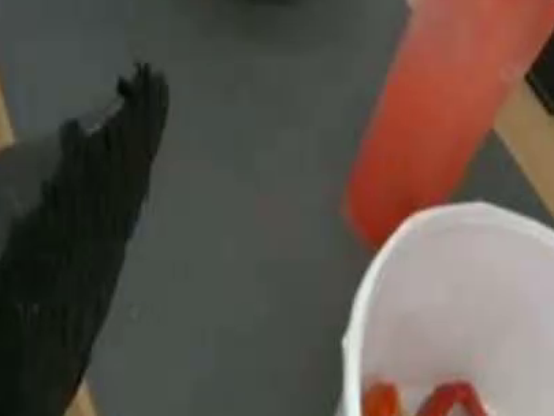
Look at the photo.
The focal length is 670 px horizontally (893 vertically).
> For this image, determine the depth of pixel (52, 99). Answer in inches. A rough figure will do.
17 inches
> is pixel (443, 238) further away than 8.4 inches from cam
yes
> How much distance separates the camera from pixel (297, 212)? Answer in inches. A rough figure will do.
18 inches
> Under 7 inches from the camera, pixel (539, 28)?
no
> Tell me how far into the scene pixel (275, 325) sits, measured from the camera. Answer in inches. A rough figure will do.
16 inches
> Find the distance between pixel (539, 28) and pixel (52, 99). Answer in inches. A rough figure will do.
11 inches
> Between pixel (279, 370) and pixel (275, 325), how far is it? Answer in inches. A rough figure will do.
1 inch
